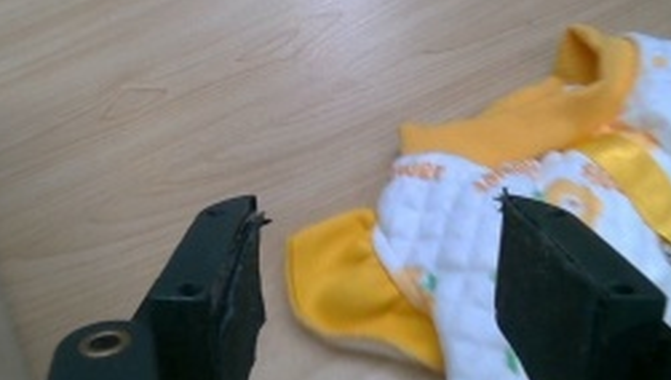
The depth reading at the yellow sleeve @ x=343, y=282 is 197 mm.
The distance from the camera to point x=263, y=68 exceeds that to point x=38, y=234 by 55 mm.
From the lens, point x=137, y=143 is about 251 mm away.
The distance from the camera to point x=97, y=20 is 303 mm.
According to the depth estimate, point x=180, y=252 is 83 mm from the camera.
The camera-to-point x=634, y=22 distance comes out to 293 mm.
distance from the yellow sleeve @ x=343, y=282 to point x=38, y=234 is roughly 123 mm
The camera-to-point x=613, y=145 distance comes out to 217 mm.
